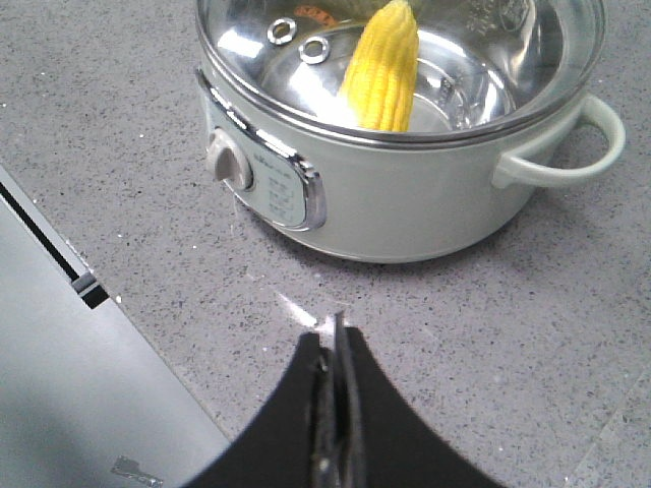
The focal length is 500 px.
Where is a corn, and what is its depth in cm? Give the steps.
Location: (383, 66)
Edge pixels: (350, 60), (417, 69)
Apparent span = sqrt((417 - 350)^2 + (69 - 60)^2) = 68 px
True span ≈ 4.5 cm
Depth = focal length * true span / apparent span = 500 * 4.5 / 68 = 33.1 cm
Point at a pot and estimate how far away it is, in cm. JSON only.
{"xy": [407, 183], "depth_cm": 25.7}
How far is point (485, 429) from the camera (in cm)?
29.8
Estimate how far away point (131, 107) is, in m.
0.437
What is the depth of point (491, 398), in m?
0.307
